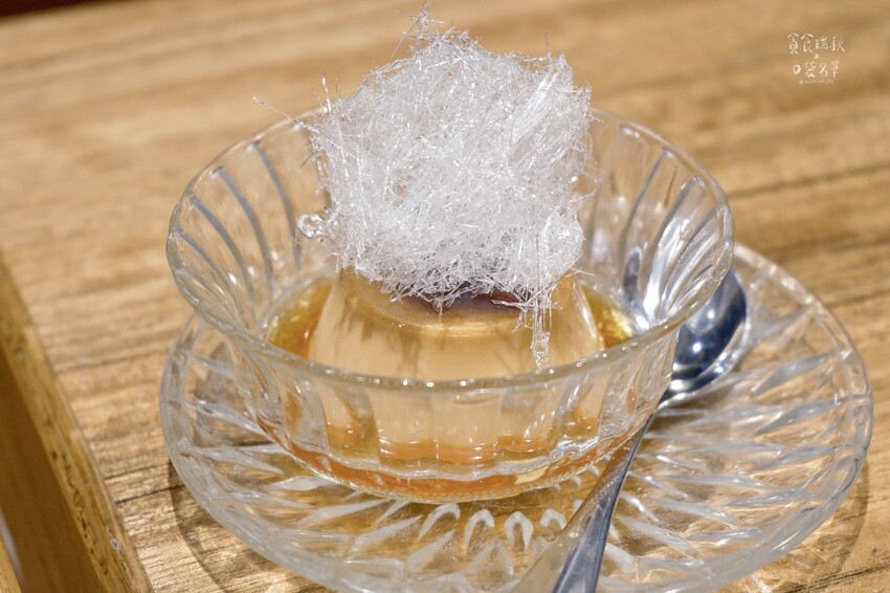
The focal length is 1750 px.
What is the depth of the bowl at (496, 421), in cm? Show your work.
Edge pixels: (165, 255), (732, 255)
Physical size ≈ 12.5 cm
Size in the image = 732 - 165 = 567 px
Depth = focal length · physical size / size in the image = 1750 · 12.5 / 567 = 38.6 cm
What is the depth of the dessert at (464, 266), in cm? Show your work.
Edge pixels: (423, 14), (420, 452)
Physical size ≈ 9.3 cm
Size in the image = √((423 - 420)² + (452 - 14)²) = 438 px
Depth = focal length · physical size / size in the image = 1750 · 9.3 / 438 = 37.2 cm
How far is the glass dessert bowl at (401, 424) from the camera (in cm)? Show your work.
Edge pixels: (167, 252), (733, 252)
Physical size ≈ 12.5 cm
Size in the image = 733 - 167 = 566 px
Depth = focal length · physical size / size in the image = 1750 · 12.5 / 566 = 38.6 cm
